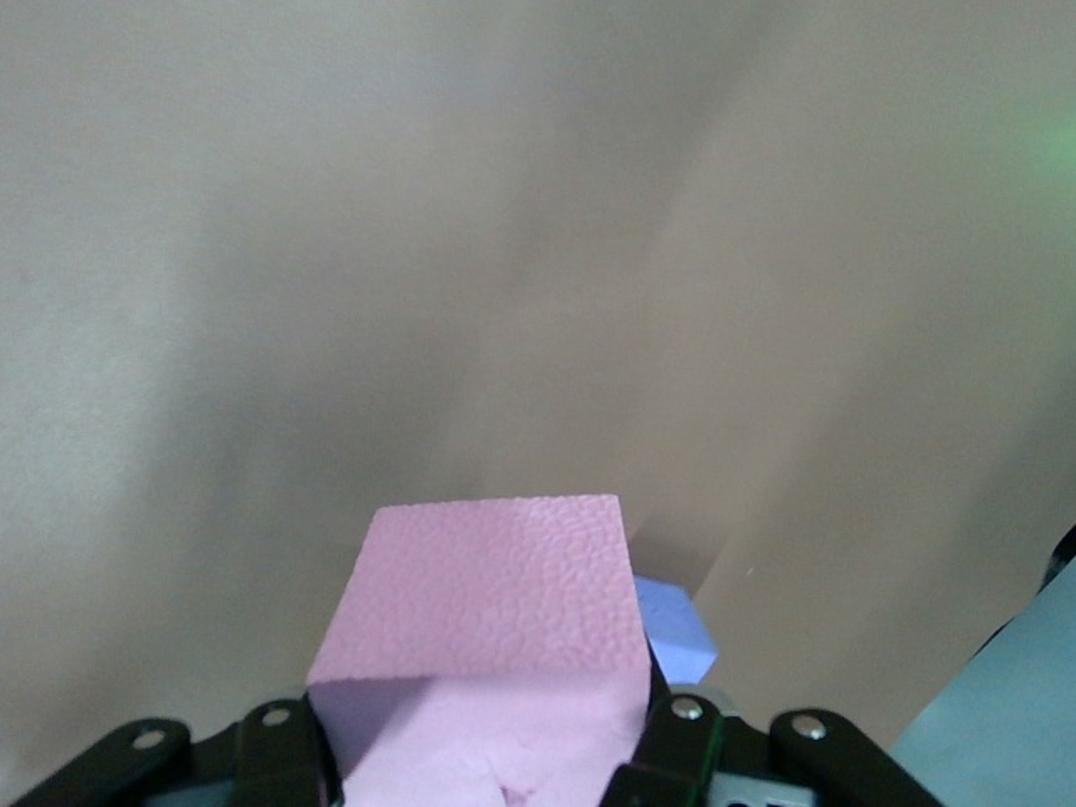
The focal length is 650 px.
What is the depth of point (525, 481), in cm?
35.8
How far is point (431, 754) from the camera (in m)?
0.11
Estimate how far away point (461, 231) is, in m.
0.28
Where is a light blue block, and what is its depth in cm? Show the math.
Location: (685, 651)
Opposite edges: (658, 583), (697, 681)
Apparent size = sqrt((697 - 658)^2 + (681 - 583)^2) = 105 px
Physical size: about 6.3 cm
Distance = focal length * physical size / apparent size = 650 * 6.3 / 105 = 39.0 cm
